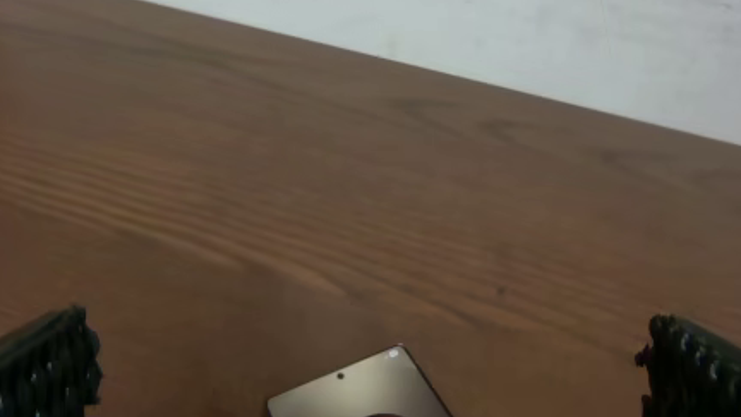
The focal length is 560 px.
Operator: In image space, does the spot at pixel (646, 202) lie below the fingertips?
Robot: No.
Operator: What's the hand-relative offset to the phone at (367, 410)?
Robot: Left by 0.2 inches, down by 5.8 inches, forward by 4.1 inches.
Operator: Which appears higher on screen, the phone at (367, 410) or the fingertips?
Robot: The fingertips.
